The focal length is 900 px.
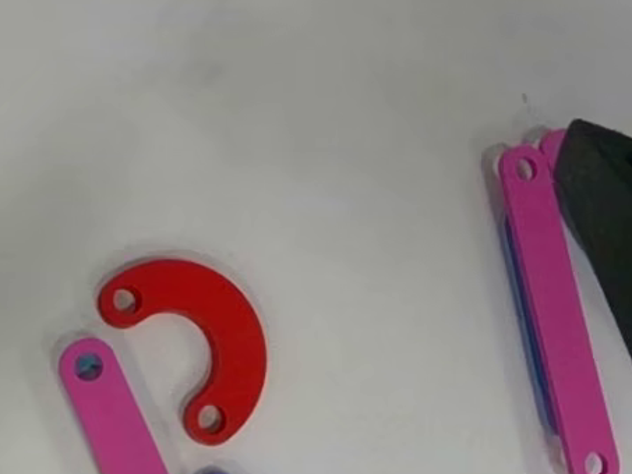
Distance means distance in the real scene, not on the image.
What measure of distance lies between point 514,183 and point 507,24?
0.072 meters

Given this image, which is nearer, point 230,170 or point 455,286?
point 230,170

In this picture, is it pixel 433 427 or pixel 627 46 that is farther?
pixel 627 46

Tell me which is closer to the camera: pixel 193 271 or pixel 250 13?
pixel 193 271

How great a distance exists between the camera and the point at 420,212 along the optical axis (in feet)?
1.186

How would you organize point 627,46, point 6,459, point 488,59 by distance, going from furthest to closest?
point 627,46
point 488,59
point 6,459

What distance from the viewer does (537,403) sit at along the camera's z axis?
36.5cm

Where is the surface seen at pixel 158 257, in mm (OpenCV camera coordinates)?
(-57, 7, 321)

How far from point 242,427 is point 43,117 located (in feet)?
0.431

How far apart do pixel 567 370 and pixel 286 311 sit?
10.7 centimetres

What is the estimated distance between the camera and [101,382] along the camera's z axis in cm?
29.7

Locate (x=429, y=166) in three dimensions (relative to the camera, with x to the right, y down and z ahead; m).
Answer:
(0.042, -0.028, 0.366)

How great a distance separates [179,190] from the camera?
32.8 centimetres

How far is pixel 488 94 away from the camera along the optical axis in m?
0.381

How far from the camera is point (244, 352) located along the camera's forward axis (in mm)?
322

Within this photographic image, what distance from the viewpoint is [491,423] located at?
35.7cm

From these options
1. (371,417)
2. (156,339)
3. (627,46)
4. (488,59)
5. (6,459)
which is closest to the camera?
(6,459)

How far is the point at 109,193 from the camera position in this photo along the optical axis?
318 mm

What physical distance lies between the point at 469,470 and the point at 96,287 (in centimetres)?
15.2

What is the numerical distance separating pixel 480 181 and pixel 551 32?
76 mm

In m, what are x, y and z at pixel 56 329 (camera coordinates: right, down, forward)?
(-0.090, 0.032, 0.304)

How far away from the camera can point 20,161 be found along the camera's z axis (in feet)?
1.012

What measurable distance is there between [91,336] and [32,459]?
4.5 centimetres
